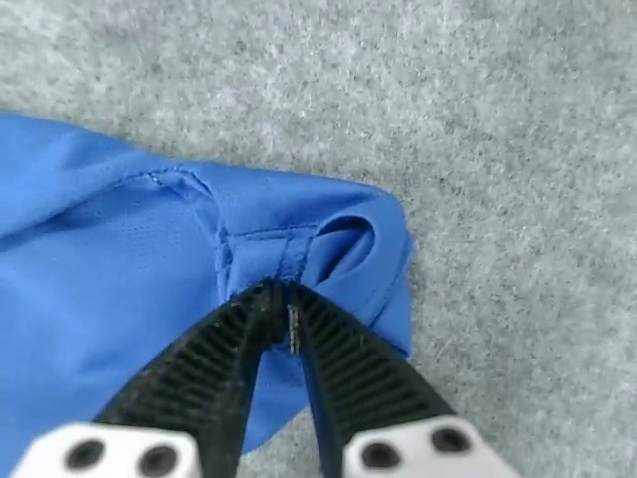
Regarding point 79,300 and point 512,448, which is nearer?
point 79,300

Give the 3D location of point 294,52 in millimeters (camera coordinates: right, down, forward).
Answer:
(-6, -54, 135)

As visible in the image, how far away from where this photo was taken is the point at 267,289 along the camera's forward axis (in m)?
0.124

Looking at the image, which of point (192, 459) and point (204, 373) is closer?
point (192, 459)

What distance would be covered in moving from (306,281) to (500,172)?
0.248 ft

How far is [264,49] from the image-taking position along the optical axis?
5.24 inches

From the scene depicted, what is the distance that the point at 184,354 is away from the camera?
9.9 centimetres

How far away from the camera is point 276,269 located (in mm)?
132

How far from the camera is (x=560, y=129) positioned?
0.154 meters

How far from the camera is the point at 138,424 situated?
8.0 cm

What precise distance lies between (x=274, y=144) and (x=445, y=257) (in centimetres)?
6.8

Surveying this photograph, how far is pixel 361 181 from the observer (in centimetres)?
14.4

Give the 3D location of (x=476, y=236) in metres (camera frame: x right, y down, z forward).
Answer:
(0.055, 0.001, 0.153)

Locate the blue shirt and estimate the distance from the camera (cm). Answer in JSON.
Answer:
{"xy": [110, 259], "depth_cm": 12.5}

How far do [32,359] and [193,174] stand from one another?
0.219 ft

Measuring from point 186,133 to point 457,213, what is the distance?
90mm

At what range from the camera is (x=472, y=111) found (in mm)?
147

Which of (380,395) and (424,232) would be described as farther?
(424,232)
